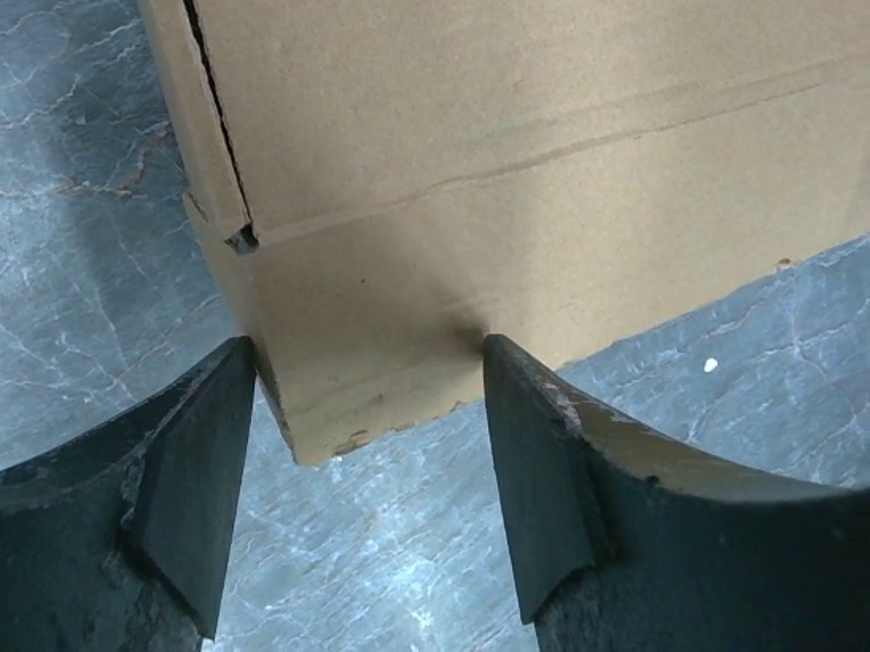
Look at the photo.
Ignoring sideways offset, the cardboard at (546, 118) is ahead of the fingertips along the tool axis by 31 millimetres.
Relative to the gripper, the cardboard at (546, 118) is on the right.
